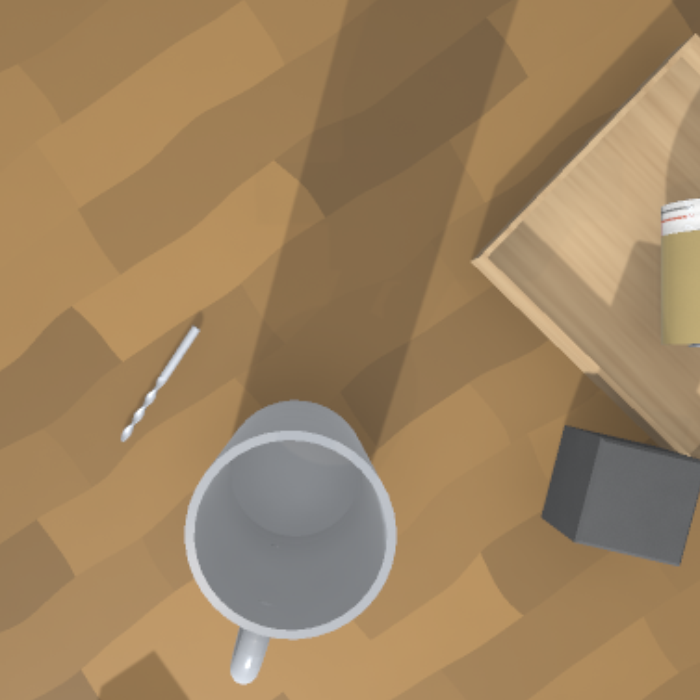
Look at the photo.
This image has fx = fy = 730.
How far do you reckon the tray seen at [613, 253] is from the mug seen at [290, 530]?
197 millimeters
Tell me the distance from the viewpoint to the point at [526, 348].
346 millimeters
Looking at this photo, what's the depth of the tray seen at [613, 253]?
345 millimeters
How far from the camera would you say the mug seen at [290, 530] is?
336 millimeters
How far apart are the point at [134, 338] and the cube seen at [622, 494] in real space, point to point?
225 millimeters
The point at [277, 338] from the point at [179, 414], distance?
59 millimeters
Give the depth of the cube seen at [622, 494] relative to the camera.
304 millimeters
